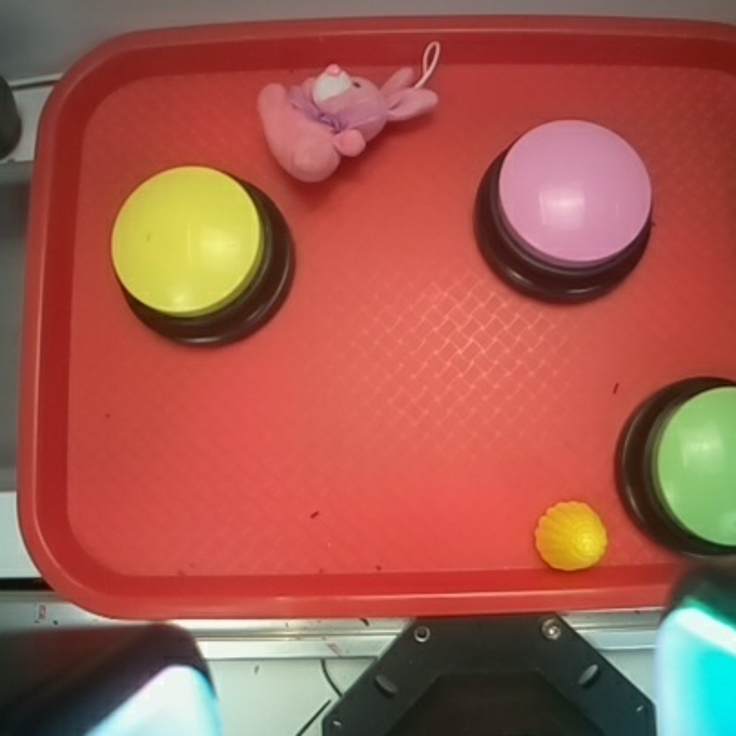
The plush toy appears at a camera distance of 11.2in.
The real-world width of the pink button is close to 2.8in.
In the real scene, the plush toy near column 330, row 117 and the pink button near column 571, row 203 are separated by 4.8in, point to point.
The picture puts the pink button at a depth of 10.9in.
